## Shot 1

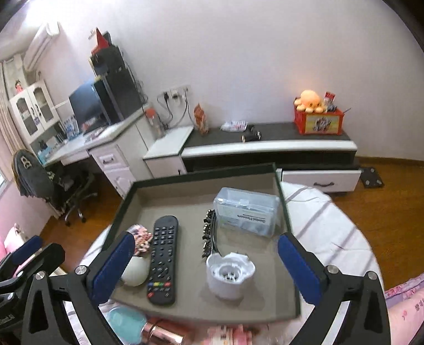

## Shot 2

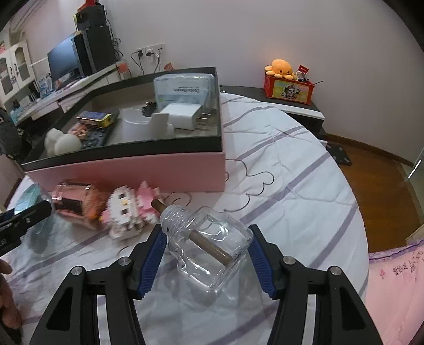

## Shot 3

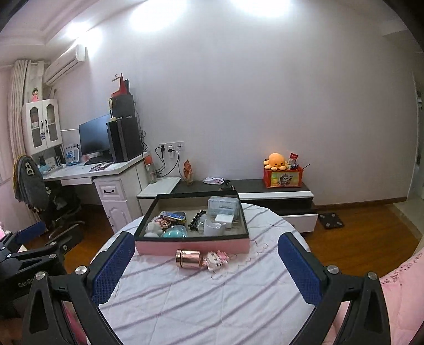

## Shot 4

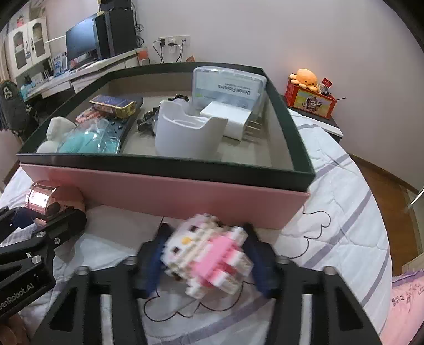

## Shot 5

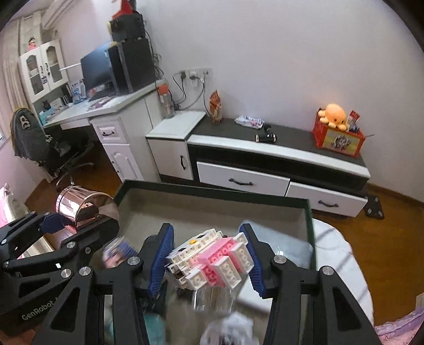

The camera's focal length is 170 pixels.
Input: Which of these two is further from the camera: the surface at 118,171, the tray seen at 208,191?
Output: surface at 118,171
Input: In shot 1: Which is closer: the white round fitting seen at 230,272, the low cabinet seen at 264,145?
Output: white round fitting
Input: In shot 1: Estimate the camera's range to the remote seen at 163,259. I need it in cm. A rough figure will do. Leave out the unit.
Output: 23
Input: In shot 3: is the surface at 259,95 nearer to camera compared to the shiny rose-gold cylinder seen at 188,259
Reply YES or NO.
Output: NO.
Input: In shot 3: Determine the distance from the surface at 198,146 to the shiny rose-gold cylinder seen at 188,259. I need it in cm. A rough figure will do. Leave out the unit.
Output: 133
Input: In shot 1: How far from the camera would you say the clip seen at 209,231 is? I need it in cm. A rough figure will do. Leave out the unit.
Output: 25
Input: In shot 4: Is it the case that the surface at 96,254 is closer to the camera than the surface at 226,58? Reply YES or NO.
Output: YES.
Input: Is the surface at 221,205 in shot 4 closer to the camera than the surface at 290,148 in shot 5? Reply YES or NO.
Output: YES.
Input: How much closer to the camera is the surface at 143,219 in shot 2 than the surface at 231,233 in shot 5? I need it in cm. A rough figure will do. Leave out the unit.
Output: 11
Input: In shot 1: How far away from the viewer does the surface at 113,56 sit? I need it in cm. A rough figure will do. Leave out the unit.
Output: 89
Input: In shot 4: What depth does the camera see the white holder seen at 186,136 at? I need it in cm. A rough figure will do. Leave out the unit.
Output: 11
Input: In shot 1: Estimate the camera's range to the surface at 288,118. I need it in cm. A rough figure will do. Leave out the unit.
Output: 118
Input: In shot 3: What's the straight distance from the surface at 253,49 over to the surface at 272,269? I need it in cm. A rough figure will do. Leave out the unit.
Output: 163
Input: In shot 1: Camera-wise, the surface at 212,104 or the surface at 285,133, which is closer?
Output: surface at 285,133
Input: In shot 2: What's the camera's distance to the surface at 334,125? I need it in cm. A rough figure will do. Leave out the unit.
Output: 129
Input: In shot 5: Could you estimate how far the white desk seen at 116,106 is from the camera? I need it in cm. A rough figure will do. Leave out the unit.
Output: 80
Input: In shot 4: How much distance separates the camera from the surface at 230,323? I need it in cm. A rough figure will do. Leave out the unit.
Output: 7
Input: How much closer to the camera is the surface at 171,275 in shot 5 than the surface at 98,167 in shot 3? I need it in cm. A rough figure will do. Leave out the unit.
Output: 120
